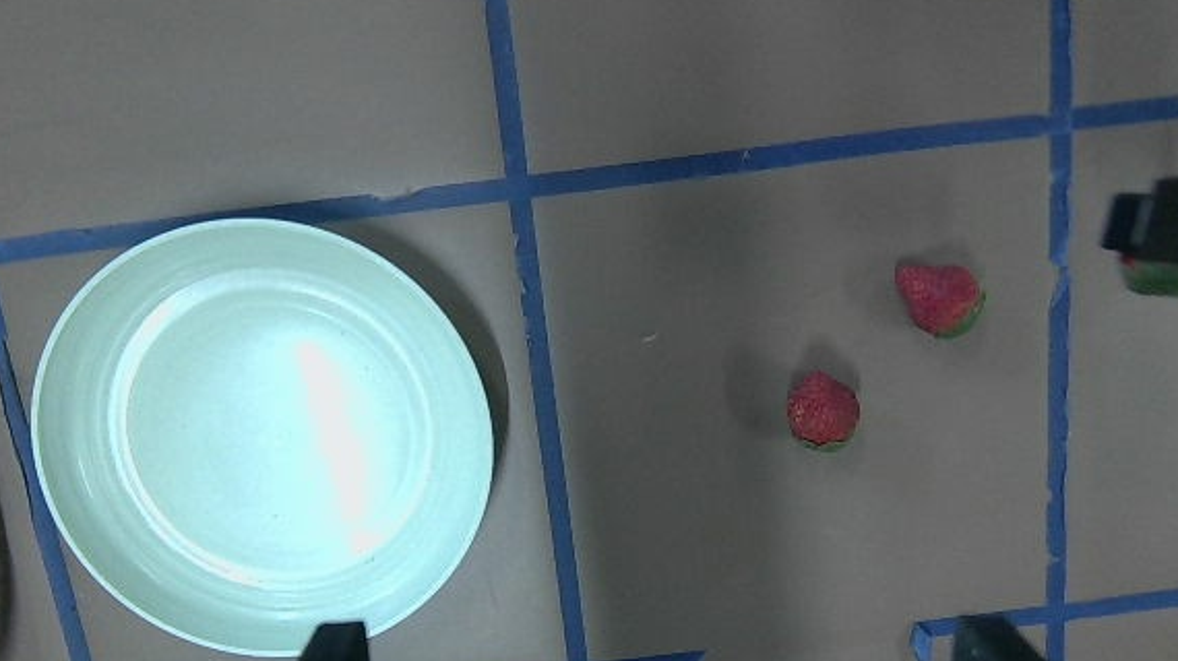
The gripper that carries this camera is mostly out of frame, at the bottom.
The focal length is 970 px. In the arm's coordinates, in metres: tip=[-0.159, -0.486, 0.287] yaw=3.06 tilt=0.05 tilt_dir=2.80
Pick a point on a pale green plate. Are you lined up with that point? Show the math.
Pale green plate: pixel (263, 434)
Where the gripper would land: (595, 358)
Error right in the picture ≈ -0.151 m
Error up in the picture ≈ -0.029 m
Picture right, in the arm's axes = (cos(yaw), sin(yaw)) = (cos(3.06), sin(3.06)) = (-0.997, 0.082)
Picture up, in the arm's axes = (-sin(yaw), cos(yaw)) = (-0.082, -0.997)
Move = error right × picture right + error up × picture up = -0.151 × (-0.997, 0.082) + (-0.029) × (-0.082, -0.997) = (0.153, 0.017) m
Goal = tip + move = (-0.159, -0.486) + (0.153, 0.017) = (-0.006, -0.469) m
Distance to move = √(0.153² + 0.017²) = 0.154 m
Lined up (within 0.02 m)? 0.154 ≥ 0.02, so no
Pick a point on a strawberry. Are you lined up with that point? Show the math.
Strawberry: pixel (941, 296)
Where the gripper would land: (595, 358)
Error right in the picture ≈ 0.147 m
Error up in the picture ≈ 0.028 m
Picture right, in the arm's axes = (cos(yaw), sin(yaw)) = (cos(3.06), sin(3.06)) = (-0.997, 0.082)
Picture up, in the arm's axes = (-sin(yaw), cos(yaw)) = (-0.082, -0.997)
Move = error right × picture right + error up × picture up = 0.147 × (-0.997, 0.082) + 0.028 × (-0.082, -0.997) = (-0.149, -0.016) m
Goal = tip + move = (-0.159, -0.486) + (-0.149, -0.016) = (-0.308, -0.502) m
Distance to move = √((-0.149)² + (-0.016)²) = 0.150 m
Lined up (within 0.02 m)? 0.150 ≥ 0.02, so no
